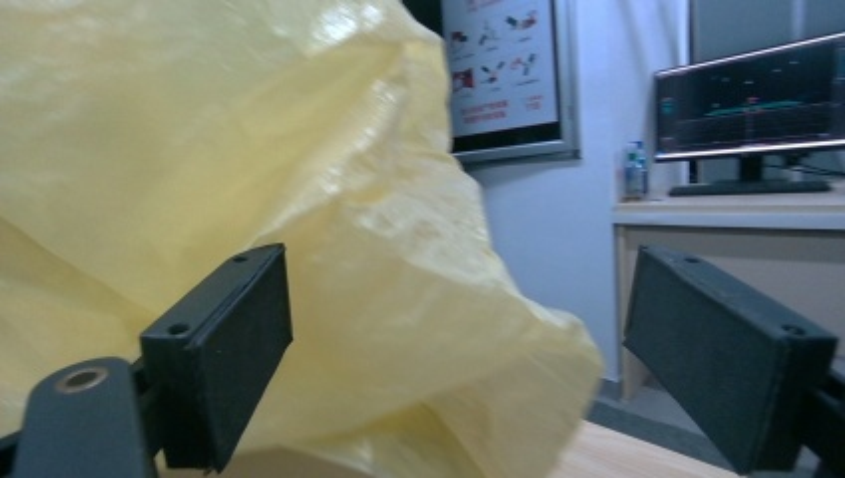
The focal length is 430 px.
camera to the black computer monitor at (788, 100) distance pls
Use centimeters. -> About 141.3 centimeters
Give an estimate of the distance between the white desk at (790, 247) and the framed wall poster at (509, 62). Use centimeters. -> About 105.5 centimeters
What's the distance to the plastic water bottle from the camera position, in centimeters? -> About 146.3 centimeters
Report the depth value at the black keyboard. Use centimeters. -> About 150.3 centimeters
